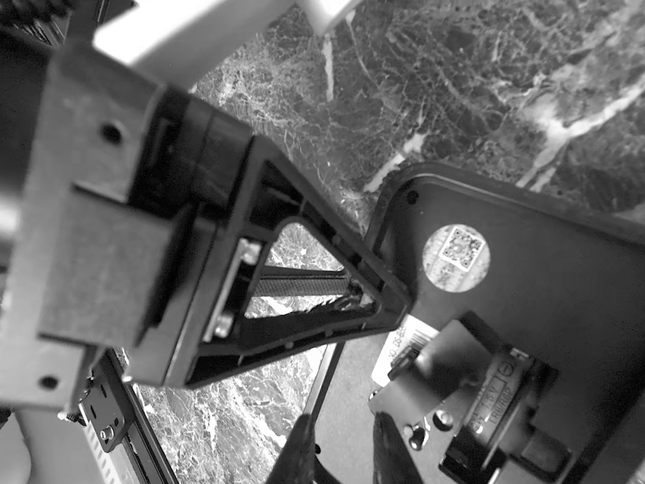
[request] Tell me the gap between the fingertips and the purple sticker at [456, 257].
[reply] Right now, the purple sticker at [456, 257] is 68 millimeters from the gripper tips.
